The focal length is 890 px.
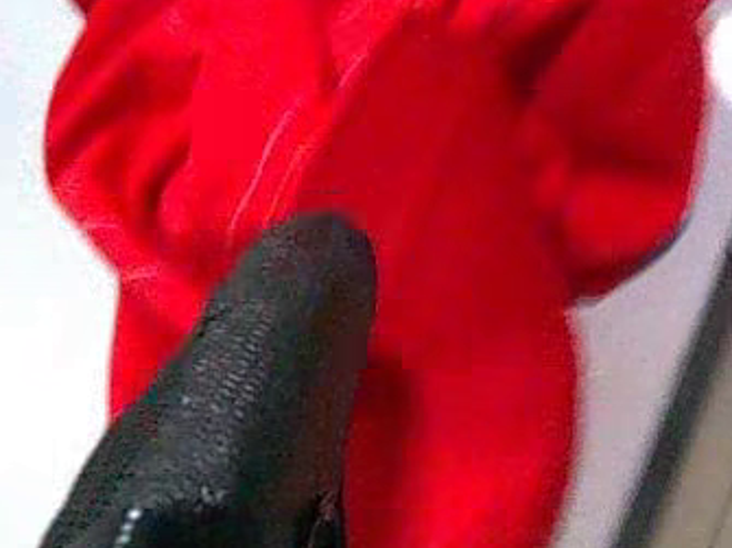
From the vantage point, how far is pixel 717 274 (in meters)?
0.17

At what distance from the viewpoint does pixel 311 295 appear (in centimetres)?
7.9

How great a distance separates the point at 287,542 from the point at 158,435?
13mm

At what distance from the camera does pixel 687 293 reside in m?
0.17

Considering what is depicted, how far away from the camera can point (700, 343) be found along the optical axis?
0.535ft

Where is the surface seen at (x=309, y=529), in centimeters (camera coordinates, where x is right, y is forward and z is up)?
(-0.4, 7.6, -2.1)

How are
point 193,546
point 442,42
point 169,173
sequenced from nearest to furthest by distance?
point 193,546, point 442,42, point 169,173

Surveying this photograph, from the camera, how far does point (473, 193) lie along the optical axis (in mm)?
155

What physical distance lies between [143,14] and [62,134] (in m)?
0.04

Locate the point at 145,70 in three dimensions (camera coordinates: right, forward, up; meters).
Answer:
(-0.056, 0.234, 0.053)

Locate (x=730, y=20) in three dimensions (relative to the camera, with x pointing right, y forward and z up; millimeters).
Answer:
(82, 187, 57)

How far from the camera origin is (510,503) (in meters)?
0.15

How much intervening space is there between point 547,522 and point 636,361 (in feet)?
0.11

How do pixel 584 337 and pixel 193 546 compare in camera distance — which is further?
pixel 584 337

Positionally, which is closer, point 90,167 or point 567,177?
point 567,177

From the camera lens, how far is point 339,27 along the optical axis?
0.17m

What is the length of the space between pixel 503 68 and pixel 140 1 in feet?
0.41

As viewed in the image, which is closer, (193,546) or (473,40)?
(193,546)

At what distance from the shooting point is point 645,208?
16.9 centimetres

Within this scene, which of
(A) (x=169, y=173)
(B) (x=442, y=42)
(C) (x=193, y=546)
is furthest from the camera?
(A) (x=169, y=173)

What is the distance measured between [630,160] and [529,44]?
0.03 metres

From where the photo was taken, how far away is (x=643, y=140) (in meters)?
0.16

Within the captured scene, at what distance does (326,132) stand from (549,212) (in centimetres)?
4.8
